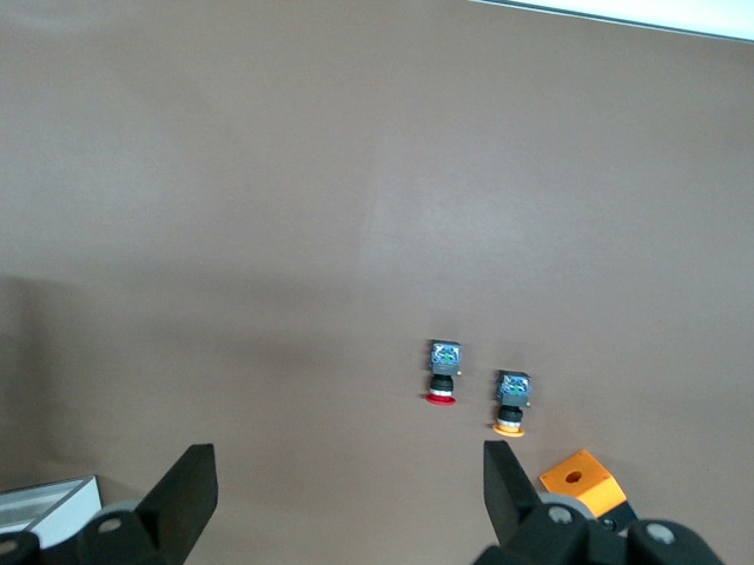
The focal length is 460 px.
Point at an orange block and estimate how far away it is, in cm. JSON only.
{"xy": [580, 477], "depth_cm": 56.3}
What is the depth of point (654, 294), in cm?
58.0
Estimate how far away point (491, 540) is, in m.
0.609
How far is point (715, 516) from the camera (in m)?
0.603
